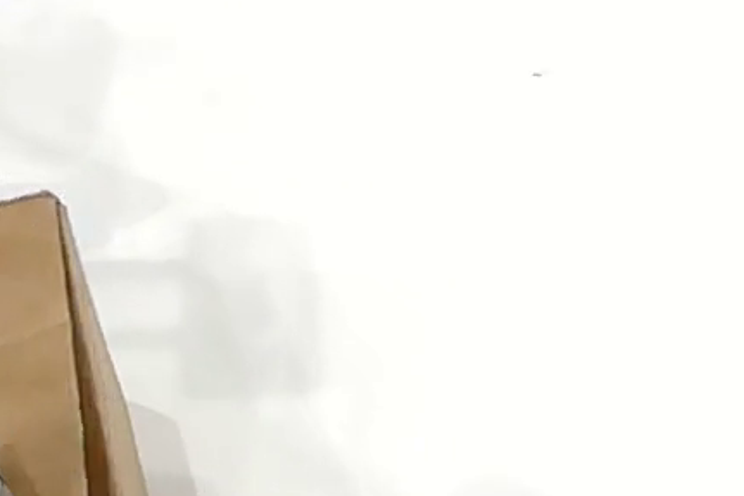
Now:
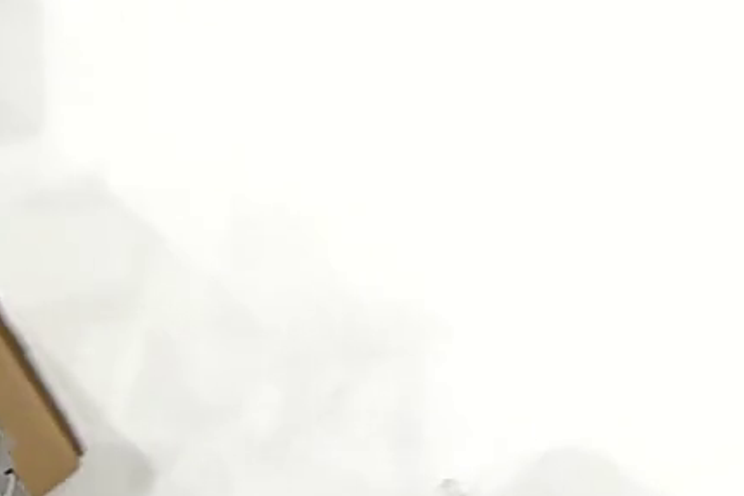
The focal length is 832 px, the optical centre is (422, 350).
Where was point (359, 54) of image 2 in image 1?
[509, 294]
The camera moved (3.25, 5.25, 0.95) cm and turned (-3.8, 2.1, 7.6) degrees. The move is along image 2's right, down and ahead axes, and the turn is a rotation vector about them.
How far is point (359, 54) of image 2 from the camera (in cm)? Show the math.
Same point in image 1: (509, 294)
Lens distortion: small
With the camera's turn undone = (509, 294) rotated by (3.8, -2.1, -7.6) degrees = (467, 230)
Parallax in y = 230 − 54 = 176 px
Pixels from centre = 230 − 350 = -120 px
Depth = (focal length × move down − pixels from centre × move ahead) ÷ parallax = (832 × 5.25 − (-120) × 0.95) ÷ 176 = (4368 − (-114)) ÷ 176 = 4482 ÷ 176 = 25.5 cm
